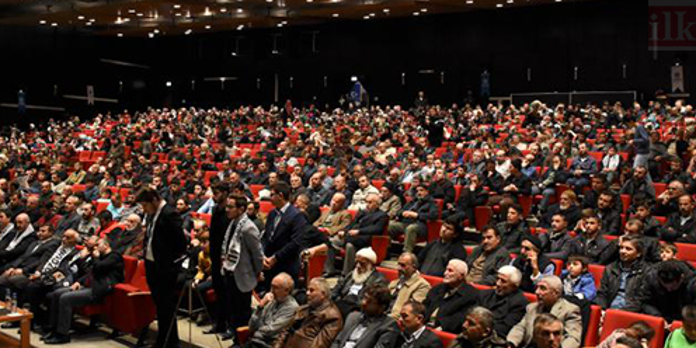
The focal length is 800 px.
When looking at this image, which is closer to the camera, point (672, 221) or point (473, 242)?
point (672, 221)

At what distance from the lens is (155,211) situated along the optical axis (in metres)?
6.40

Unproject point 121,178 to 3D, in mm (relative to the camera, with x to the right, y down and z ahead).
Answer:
(-4017, 87, 14120)

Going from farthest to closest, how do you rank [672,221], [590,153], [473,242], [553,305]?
1. [590,153]
2. [473,242]
3. [672,221]
4. [553,305]

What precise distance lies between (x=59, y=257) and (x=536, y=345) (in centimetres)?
523

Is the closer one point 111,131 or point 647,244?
point 647,244

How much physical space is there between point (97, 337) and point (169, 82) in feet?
81.8

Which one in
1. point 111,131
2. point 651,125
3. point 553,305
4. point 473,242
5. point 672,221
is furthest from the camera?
point 111,131

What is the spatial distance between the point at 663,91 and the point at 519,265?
1608cm

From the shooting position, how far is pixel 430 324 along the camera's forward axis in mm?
5613

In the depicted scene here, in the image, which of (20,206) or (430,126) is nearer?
(20,206)

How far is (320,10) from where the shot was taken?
78.4 feet

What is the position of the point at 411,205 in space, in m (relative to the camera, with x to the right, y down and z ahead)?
(0.77, 0.38, 9.73)

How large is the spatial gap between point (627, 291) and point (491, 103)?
63.8 feet

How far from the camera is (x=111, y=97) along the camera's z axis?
30.0 m

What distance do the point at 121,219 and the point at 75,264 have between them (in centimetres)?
256

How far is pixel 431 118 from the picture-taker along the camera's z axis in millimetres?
17219

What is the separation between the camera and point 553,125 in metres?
16.0

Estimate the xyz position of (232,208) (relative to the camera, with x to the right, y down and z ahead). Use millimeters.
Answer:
(-894, 265, 6175)

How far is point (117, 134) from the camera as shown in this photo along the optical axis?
21.2m

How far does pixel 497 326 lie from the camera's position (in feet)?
17.2

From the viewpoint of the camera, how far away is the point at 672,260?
5.50 meters

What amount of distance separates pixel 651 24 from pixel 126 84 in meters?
18.7
